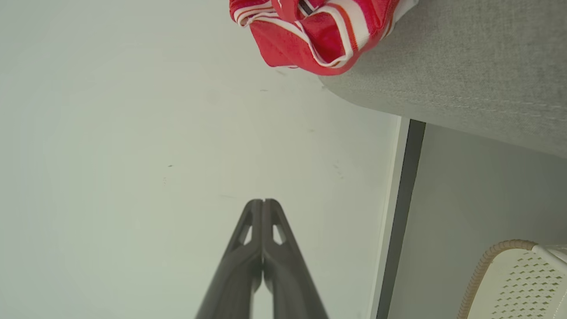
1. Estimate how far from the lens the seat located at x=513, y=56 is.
approx. 0.141 metres
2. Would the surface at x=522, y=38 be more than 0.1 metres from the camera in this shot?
yep
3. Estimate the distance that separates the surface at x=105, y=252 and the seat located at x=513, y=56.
approx. 0.792 metres
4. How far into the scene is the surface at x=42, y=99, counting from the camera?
approx. 0.534 metres
